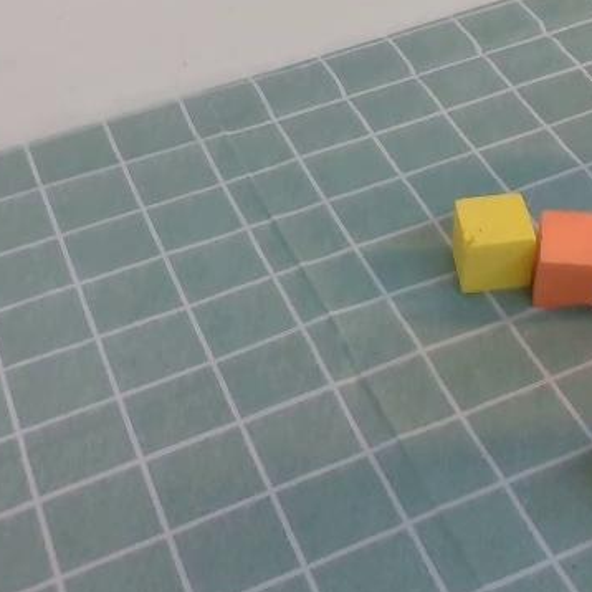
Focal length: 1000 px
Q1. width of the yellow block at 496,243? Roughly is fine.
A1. 4 centimetres.

